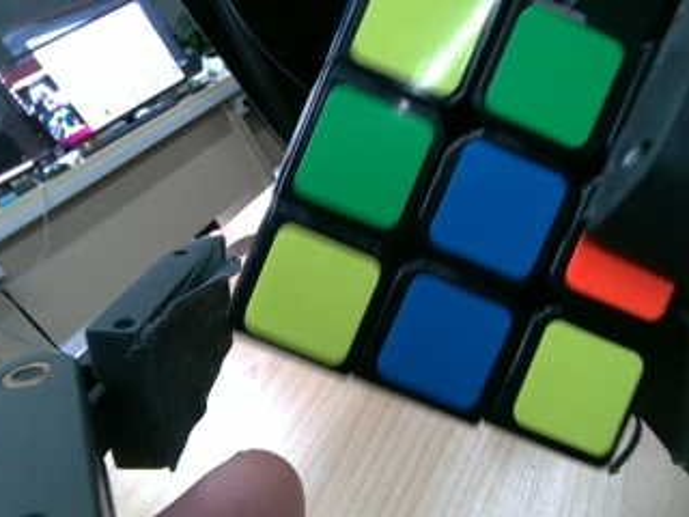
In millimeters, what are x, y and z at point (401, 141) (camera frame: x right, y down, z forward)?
(9, -18, 72)

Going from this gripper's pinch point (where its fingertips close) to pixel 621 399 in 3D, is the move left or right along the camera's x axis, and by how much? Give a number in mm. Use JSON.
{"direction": "right", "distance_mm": 30}

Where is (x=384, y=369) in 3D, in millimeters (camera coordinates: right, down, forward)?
(6, 18, 74)

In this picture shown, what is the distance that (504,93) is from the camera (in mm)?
68

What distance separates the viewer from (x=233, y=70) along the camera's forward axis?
1503mm

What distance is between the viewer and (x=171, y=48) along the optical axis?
2.03 m

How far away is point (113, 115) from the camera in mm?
1899

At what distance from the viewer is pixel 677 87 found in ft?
0.15

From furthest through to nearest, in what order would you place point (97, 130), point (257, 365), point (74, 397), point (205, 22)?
point (97, 130), point (205, 22), point (257, 365), point (74, 397)

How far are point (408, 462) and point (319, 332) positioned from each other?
143 millimetres

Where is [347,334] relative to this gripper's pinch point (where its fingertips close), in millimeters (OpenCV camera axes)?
(-12, 10, -37)

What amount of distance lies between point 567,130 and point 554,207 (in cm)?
1.1

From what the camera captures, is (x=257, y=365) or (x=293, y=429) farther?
(x=257, y=365)

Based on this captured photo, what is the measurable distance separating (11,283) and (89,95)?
0.88 metres

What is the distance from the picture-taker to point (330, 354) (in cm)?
7.4

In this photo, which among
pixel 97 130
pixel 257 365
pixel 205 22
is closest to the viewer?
pixel 257 365

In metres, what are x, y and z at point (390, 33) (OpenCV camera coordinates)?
(0.007, -0.034, 0.071)

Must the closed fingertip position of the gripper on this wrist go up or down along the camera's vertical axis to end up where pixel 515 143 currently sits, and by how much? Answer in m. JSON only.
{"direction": "up", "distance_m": 0.019}

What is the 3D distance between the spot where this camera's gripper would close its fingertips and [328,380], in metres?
0.16

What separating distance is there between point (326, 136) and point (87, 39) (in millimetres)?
2173

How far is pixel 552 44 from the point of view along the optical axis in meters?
0.07

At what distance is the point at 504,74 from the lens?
0.07 metres

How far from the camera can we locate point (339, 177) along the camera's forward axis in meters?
0.07

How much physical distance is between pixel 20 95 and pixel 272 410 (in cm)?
194.5

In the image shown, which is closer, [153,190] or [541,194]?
[541,194]

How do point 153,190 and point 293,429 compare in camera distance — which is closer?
point 293,429
